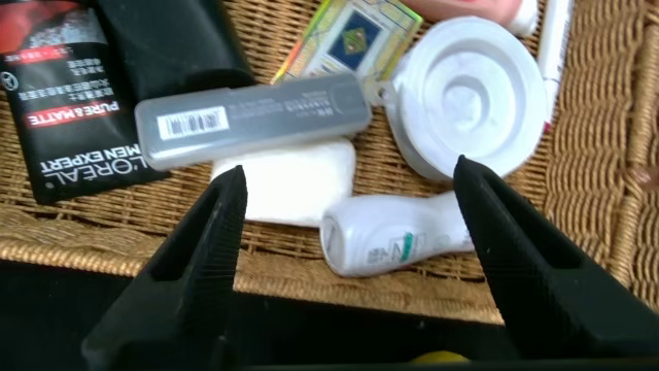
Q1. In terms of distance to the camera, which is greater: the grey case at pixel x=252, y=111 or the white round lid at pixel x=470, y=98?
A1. the white round lid

